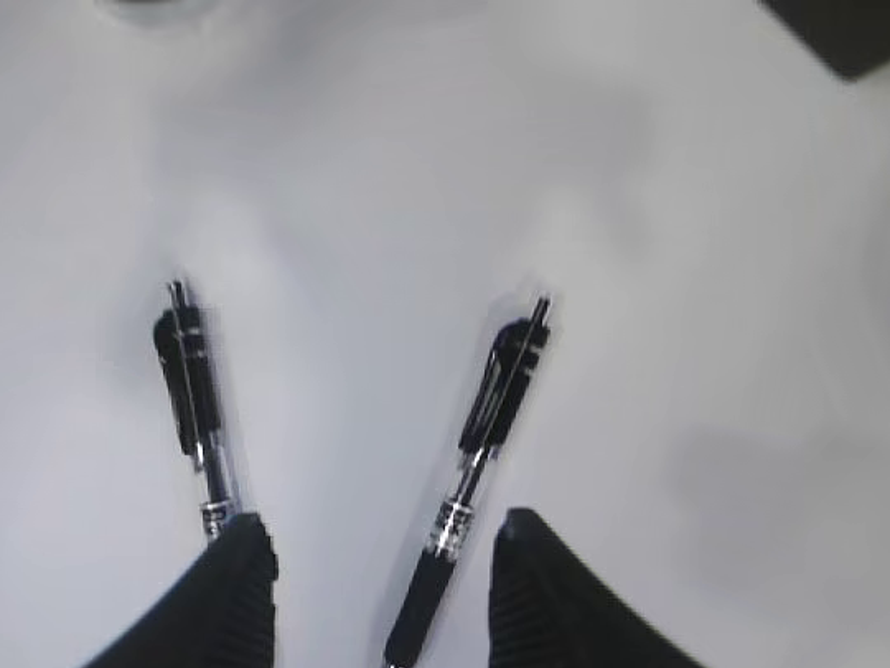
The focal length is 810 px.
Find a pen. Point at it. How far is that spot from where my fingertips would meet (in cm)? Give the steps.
Where the fingertips would meet: pixel (377, 534), depth ≈ 12.1 cm
Pen: pixel (182, 347), depth ≈ 26.4 cm
Forward = object depth − fingertip depth = 26.4 − 12.1 = 14.3 cm
Right of the fingertips ≈ -6.5 cm
Down from the fingertips ≈ -3.1 cm
Distance = √(forward² + right² + down²) = √(14.3² + (-6.5)² + (-3.1)²) = 16.0 cm
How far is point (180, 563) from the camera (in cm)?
27.5
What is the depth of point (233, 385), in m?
0.274
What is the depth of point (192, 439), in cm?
26.6
